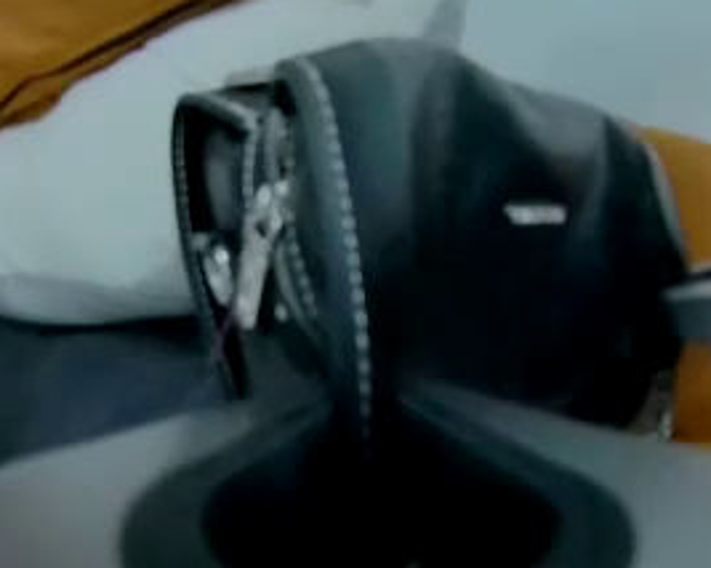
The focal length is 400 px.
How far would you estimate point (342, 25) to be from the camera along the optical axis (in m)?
0.23

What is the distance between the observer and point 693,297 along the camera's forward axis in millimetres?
157

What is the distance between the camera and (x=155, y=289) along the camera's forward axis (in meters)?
0.29

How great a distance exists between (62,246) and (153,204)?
10.0cm

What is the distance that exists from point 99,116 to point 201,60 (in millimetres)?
96

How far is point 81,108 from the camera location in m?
0.26

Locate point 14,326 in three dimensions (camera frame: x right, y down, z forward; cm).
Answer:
(-37.2, 6.5, 37.5)

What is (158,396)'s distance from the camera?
1.244 feet

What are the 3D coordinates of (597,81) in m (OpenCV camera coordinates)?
(0.349, -0.273, 0.466)

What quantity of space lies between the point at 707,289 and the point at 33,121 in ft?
1.62

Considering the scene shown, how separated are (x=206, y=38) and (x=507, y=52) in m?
0.46

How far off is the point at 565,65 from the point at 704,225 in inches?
11.43

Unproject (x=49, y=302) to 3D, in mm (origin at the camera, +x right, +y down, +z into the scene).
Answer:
(-281, 29, 326)

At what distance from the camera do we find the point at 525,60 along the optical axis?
496mm

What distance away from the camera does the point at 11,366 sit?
1.147ft

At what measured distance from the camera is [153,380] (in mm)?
388

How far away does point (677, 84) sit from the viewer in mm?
419

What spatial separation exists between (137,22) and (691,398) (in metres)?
0.62
